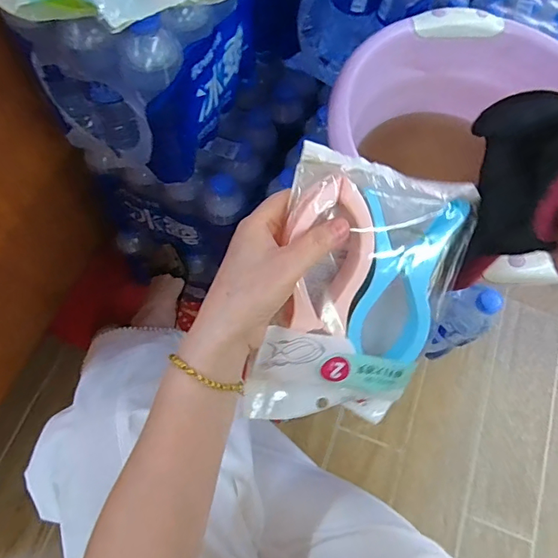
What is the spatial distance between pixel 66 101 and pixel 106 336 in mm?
297

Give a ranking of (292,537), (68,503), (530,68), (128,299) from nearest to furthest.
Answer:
(68,503)
(292,537)
(530,68)
(128,299)

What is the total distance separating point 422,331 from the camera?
0.348 metres

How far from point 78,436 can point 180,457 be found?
176mm

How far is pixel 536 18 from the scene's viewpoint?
2.563ft

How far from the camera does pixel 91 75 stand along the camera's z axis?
45.1 cm

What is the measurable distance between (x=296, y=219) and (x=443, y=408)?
84.4cm

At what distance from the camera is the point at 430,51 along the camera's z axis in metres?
0.558

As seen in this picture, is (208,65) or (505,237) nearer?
(505,237)

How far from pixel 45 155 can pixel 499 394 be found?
1027mm

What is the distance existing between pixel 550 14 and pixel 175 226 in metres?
0.758

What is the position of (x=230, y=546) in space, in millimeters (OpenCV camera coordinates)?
(-43, 240, 404)

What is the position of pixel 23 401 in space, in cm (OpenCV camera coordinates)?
(-53.5, 25.7, 94.5)

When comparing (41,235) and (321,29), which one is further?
(41,235)

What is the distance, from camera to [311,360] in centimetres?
33.6

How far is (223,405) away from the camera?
1.009ft

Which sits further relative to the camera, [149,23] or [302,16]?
[302,16]

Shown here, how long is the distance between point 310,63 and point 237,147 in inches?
6.68

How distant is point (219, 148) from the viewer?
0.633 metres

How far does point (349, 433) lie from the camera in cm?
96.3

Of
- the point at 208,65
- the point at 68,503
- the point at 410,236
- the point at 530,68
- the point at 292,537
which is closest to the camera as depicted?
the point at 410,236

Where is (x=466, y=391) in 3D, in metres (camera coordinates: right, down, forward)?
(0.424, 0.254, 1.021)

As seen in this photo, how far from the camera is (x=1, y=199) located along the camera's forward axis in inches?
23.58
